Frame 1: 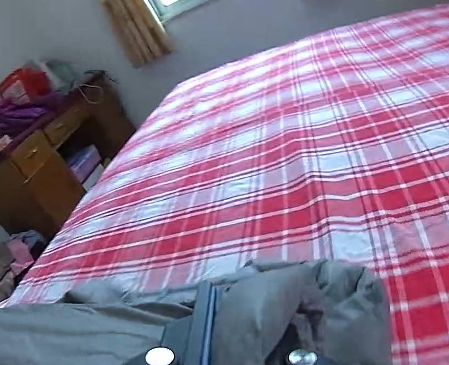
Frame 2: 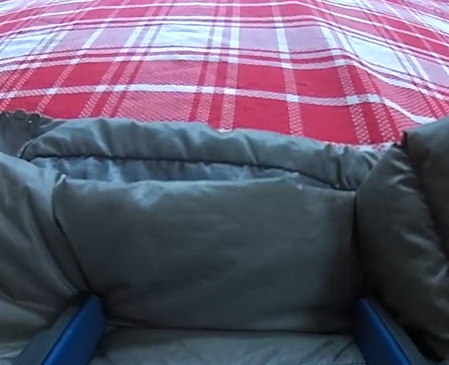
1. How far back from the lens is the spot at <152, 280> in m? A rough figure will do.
0.1 metres
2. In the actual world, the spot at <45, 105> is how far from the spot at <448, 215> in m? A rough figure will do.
0.2 metres
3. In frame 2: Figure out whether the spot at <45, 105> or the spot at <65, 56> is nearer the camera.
the spot at <45, 105>
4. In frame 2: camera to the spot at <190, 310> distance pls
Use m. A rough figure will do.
0.1 metres
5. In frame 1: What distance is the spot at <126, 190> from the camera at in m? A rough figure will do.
0.7 metres
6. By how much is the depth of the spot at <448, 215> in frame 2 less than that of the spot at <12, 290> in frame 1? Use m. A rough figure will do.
1.4 metres
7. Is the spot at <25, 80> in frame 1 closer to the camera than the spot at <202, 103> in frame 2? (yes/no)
no
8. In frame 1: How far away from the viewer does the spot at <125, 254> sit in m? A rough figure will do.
0.5 metres
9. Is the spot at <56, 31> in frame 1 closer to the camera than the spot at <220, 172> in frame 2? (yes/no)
no
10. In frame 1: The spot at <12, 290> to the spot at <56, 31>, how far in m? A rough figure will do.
2.0 metres
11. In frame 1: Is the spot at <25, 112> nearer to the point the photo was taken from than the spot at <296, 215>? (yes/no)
no
